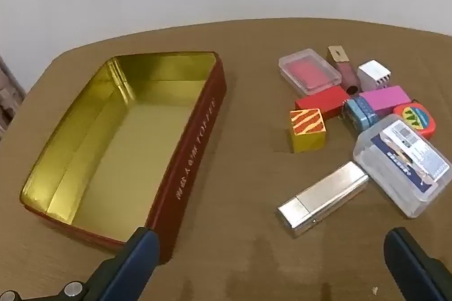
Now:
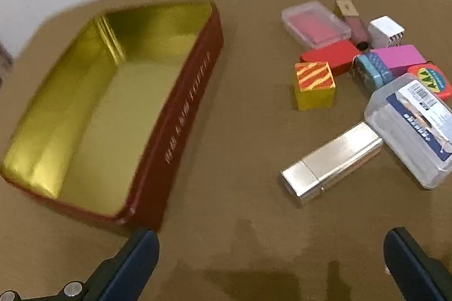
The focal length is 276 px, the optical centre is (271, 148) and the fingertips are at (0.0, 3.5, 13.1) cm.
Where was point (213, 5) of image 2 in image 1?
[215, 54]
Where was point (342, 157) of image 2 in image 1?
[333, 193]
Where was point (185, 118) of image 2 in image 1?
[193, 160]
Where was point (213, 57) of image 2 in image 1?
[217, 103]
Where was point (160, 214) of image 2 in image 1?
[171, 246]
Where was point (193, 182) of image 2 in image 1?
[200, 217]
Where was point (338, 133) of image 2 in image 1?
[328, 172]
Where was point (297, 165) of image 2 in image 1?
[292, 201]
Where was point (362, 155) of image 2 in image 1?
[350, 190]
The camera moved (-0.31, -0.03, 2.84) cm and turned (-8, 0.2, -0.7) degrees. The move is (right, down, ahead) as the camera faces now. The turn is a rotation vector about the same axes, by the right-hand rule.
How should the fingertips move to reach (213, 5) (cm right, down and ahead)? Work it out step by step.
In image 1: (215, 54)
Lens distortion: too large to triangulate
Depth by eye ≈ 25.1 cm
Right of the camera ≈ -6.0 cm
Down from the camera ≈ -14.7 cm
From the fingertips = (right, down, depth) − fingertips = (-6.0, -14.7, 25.1) − (0.0, 3.5, 13.1) = (-6.0, -18.2, 12.0) cm
Would closing now pinch that exact spot? no
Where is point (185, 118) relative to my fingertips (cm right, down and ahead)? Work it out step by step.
In image 1: (193, 160)
Lens distortion: small
Without the rotation = (193, 160) rotated by (8, -0.2, 0.7) degrees = (192, 120)
Shift in x = 192 − 185 = 7 px, too small to triangulate
Depth by eye ≈ 22.6 cm
Right of the camera ≈ -7.3 cm
Down from the camera ≈ -2.5 cm
From the fingertips = (right, down, depth) − fingertips = (-7.3, -2.5, 22.6) − (0.0, 3.5, 13.1) = (-7.3, -6.0, 9.5) cm
Would closing now pinch that exact spot? no
